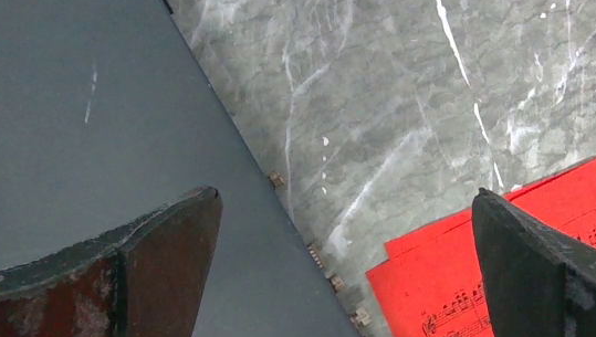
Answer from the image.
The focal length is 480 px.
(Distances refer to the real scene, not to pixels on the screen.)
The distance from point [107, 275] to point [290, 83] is 0.221 metres.
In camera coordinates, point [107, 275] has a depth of 0.091 metres.
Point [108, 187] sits 0.251 metres from the camera.
